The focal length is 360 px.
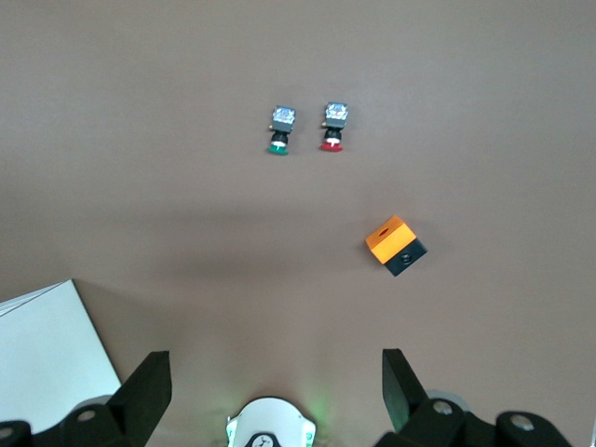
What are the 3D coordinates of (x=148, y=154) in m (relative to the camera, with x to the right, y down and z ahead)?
(-0.280, -0.131, 0.661)

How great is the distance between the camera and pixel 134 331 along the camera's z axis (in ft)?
2.426

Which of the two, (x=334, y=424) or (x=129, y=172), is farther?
(x=334, y=424)

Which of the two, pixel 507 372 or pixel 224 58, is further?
pixel 507 372

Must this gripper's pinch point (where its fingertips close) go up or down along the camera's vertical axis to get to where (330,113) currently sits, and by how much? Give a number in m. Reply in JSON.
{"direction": "up", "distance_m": 0.249}

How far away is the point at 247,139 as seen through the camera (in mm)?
648

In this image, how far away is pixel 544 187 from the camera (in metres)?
0.643

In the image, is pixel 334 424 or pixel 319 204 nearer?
pixel 319 204

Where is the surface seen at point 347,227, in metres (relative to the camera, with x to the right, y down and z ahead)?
(0.089, 0.005, 0.675)

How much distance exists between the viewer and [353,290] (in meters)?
0.701

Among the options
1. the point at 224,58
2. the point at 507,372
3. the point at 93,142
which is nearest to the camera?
the point at 224,58

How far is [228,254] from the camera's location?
2.284 feet

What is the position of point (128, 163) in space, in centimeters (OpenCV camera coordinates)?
(-31.8, -11.4, 66.7)

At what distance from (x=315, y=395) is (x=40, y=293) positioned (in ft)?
1.852

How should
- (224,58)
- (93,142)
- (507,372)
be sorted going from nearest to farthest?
(224,58) < (93,142) < (507,372)

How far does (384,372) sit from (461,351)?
2.126ft

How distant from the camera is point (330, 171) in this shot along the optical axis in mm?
655

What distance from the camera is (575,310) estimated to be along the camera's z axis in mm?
690

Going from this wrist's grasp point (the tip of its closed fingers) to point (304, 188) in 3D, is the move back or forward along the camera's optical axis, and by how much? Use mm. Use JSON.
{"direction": "forward", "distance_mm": 499}

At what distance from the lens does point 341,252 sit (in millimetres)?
686

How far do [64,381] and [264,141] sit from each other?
1.782 ft

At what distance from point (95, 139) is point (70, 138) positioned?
4.8 centimetres

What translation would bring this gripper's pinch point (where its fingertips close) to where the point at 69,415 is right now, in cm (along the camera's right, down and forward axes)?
(-5.6, -0.4, -6.0)

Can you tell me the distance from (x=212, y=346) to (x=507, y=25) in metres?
0.796

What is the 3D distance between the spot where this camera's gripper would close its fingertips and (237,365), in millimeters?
640

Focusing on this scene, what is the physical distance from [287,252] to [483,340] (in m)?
0.429

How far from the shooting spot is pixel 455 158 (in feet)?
2.099
